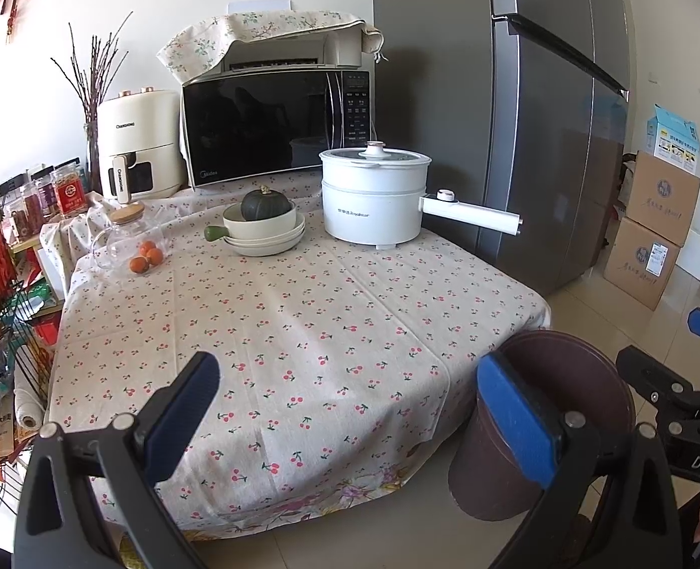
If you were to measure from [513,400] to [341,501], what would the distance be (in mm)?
391

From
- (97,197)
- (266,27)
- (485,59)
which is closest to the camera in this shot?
(266,27)

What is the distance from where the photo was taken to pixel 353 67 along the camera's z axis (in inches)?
24.16

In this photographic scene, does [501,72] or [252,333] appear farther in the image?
[501,72]

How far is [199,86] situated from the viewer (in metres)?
0.492

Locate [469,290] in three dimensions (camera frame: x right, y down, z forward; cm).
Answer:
(19.7, 1.1, 48.3)

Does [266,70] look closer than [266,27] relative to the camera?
No

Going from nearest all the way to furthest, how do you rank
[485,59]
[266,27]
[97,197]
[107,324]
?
[107,324] < [266,27] < [485,59] < [97,197]

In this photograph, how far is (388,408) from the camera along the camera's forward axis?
29.8cm

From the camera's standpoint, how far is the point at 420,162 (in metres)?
0.540

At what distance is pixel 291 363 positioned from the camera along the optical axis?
36.0cm

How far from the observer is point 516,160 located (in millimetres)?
539

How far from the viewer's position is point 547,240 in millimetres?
741

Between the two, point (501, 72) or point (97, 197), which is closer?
point (501, 72)

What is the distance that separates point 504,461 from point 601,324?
0.855 meters

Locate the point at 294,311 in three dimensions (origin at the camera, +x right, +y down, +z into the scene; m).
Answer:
(-0.079, 0.038, 0.436)

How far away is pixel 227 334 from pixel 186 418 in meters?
0.342

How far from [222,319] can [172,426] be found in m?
0.381

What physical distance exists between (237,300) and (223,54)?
19.12 inches

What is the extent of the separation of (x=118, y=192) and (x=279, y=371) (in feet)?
1.920

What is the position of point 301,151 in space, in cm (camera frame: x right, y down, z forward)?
(-11.5, -31.4, 67.7)

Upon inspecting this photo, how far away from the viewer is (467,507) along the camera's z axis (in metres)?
0.414

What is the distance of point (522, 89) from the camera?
0.454 m
